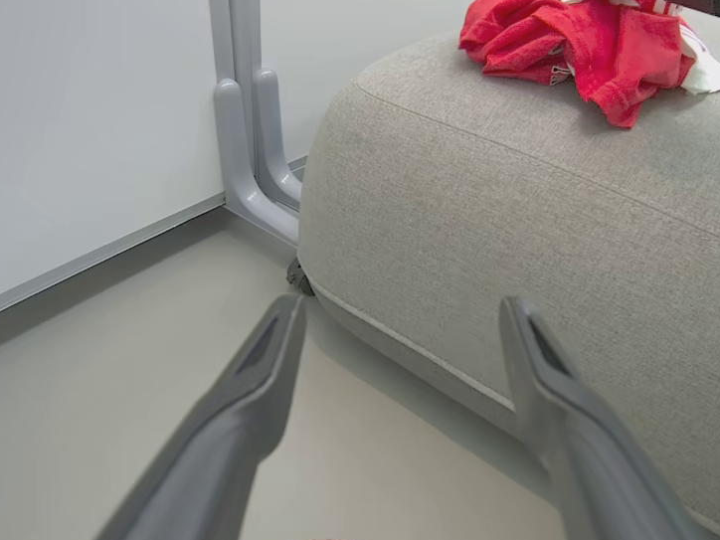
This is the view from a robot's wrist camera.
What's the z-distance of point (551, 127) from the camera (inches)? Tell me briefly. Close to 14.3 in.
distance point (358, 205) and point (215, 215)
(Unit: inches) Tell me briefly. I'd say 16.8 in.
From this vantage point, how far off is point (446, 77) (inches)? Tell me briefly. Point (446, 77) sits about 16.3 in away.
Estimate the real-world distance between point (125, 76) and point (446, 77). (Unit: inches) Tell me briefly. roughly 13.6 in
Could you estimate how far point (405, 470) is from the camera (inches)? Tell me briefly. Roughly 19.7 in.
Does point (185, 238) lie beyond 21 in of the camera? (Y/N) Y.
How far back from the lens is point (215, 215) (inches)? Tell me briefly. 31.3 in or so.
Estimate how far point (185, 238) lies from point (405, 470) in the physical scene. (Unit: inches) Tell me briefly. Best guess: 18.5 in.
